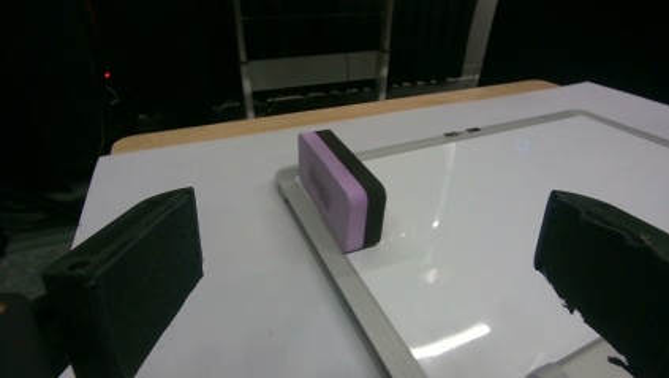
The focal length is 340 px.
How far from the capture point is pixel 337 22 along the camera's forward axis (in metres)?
1.836

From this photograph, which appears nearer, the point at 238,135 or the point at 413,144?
the point at 413,144

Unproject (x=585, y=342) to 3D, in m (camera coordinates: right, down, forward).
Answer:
(0.143, 0.087, 0.193)

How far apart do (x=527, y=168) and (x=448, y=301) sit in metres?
0.206

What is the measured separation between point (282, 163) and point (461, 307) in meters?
0.231

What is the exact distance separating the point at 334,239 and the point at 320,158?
62 millimetres

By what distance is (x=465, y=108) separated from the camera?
0.508 meters

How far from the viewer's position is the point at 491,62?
4.564 feet

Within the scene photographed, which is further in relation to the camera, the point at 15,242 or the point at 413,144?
the point at 15,242

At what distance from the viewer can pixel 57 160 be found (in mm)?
1234

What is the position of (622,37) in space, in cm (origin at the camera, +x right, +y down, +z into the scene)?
(72.3, -38.1, 85.3)

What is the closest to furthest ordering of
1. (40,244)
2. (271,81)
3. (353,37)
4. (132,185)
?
(132,185) → (40,244) → (271,81) → (353,37)

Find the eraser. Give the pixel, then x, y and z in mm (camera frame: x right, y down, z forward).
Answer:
[342,189], at (5, 0, 230)

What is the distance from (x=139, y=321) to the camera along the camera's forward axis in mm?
66

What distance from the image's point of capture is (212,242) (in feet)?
0.880

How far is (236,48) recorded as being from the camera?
1.617m

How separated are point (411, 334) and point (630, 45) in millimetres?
1034

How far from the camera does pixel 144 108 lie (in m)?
1.815
